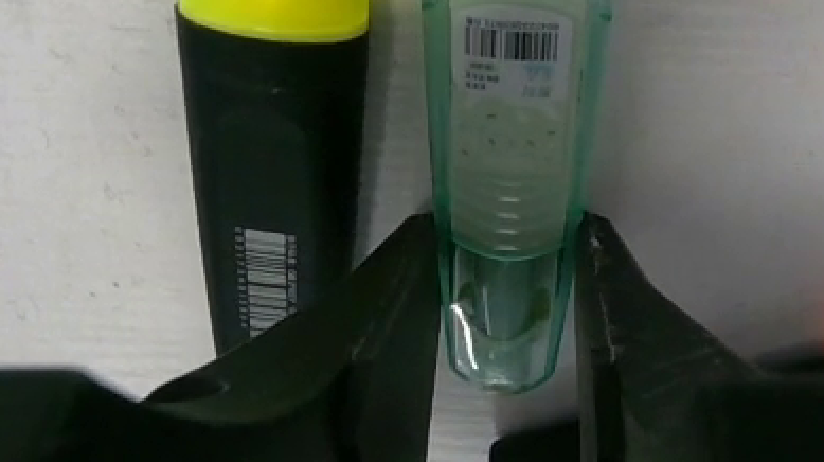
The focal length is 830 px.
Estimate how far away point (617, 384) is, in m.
0.078
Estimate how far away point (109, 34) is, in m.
0.130
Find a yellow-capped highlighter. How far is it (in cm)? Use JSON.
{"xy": [270, 111], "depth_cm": 11.9}
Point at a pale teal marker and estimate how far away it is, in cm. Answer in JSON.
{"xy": [513, 134], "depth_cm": 12.6}
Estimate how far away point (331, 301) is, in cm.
10.1
